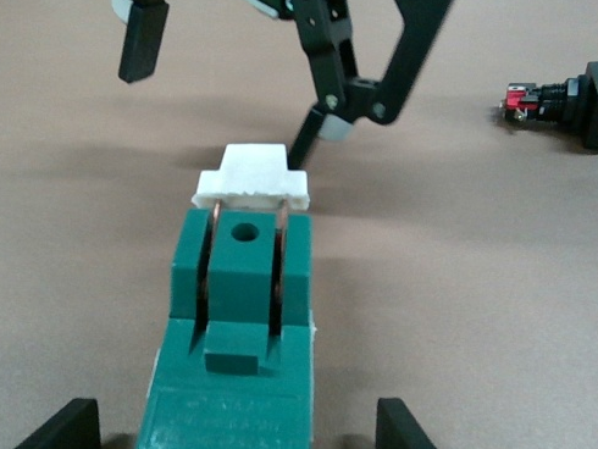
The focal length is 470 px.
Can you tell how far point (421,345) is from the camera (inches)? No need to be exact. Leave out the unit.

7

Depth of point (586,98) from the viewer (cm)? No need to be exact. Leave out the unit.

29

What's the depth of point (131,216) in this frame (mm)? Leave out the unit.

222

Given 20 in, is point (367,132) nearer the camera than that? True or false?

True.

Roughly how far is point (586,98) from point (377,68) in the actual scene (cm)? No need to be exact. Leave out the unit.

14

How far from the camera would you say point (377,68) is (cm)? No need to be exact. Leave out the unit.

37

